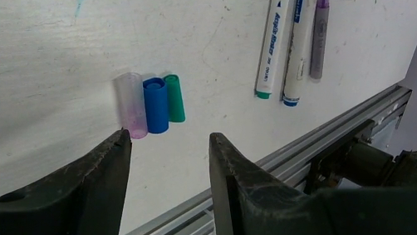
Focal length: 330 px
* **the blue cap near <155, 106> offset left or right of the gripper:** left 0.4 in
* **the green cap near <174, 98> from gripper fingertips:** 2.3 in
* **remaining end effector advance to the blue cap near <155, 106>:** 1.5 in
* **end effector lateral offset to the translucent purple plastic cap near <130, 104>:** left 1.0 in
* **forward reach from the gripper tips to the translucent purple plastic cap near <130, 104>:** 1.5 in
